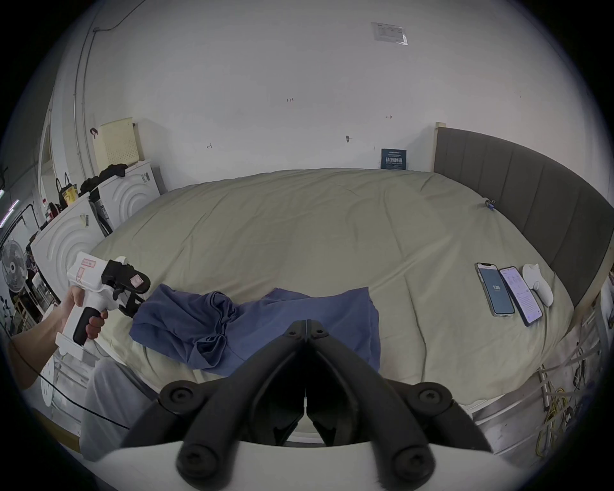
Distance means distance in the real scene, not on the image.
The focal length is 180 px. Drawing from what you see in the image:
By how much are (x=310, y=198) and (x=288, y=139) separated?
26.55 inches

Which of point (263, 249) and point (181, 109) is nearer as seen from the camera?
point (263, 249)

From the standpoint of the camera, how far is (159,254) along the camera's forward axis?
1.475 feet

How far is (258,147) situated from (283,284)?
1.10 metres

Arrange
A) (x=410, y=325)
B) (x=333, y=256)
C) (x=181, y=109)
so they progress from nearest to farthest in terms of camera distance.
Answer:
1. (x=410, y=325)
2. (x=333, y=256)
3. (x=181, y=109)

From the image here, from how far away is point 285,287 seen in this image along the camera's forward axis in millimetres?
329

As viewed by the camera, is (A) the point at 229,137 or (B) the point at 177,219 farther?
(A) the point at 229,137

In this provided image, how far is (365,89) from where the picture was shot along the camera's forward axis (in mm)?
798

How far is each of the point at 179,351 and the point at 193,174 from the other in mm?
1475

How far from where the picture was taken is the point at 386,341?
0.737ft

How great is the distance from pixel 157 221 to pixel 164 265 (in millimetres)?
467

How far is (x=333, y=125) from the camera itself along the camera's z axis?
96.9 cm

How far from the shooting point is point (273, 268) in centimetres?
37.0

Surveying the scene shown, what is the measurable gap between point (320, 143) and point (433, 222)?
0.89 m

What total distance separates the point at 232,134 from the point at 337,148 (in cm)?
73.5

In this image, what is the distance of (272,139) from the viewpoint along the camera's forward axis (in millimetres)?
1055

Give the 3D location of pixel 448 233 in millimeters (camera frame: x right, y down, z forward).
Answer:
(381, -32, 392)

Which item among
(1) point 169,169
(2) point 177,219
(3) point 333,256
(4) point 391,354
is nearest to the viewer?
(4) point 391,354

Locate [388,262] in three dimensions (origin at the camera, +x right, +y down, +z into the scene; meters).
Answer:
(0.168, 0.036, 0.351)

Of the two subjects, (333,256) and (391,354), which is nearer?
(391,354)

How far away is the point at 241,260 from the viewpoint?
40.0 centimetres

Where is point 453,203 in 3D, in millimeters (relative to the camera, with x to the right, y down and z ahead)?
(529, -153, 506)

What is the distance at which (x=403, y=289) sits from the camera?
294 millimetres
